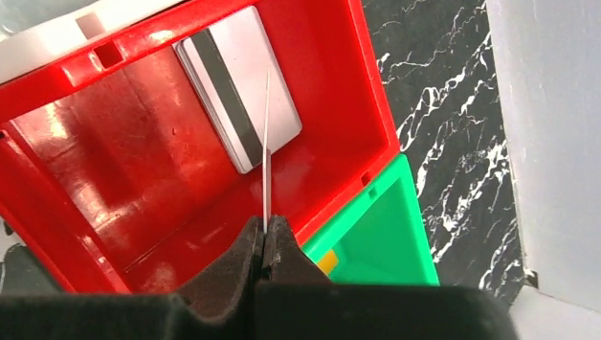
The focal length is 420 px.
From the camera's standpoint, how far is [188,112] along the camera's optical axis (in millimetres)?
232

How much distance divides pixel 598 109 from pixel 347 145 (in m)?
0.362

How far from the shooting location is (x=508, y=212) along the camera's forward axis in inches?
21.95

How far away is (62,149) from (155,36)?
0.091 m

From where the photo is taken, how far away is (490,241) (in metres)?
0.532

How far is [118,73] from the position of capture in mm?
205

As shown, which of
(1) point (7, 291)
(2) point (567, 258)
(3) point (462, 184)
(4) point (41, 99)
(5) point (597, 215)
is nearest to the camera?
(4) point (41, 99)

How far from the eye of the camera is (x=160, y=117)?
0.222 metres

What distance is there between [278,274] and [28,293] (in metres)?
0.169

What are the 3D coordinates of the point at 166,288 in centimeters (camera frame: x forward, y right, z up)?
(20.0, -6.6, -5.8)

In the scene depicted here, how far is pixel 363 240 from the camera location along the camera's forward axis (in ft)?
1.012

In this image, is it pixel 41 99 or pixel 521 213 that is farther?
pixel 521 213

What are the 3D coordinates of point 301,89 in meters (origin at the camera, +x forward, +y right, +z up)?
(0.259, 0.001, 0.050)

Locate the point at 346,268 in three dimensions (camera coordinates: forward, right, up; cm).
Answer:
(33.5, 3.7, -7.9)

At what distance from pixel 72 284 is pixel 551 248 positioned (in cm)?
63.8

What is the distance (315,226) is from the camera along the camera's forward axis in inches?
8.09

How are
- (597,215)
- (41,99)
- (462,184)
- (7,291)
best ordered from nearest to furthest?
1. (41,99)
2. (7,291)
3. (462,184)
4. (597,215)

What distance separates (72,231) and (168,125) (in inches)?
3.26

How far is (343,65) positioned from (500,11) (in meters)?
0.328

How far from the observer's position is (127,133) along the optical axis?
0.213m

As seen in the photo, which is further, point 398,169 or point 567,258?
point 567,258

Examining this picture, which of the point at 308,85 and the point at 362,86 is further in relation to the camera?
the point at 308,85

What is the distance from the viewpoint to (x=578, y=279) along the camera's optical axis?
0.607 metres
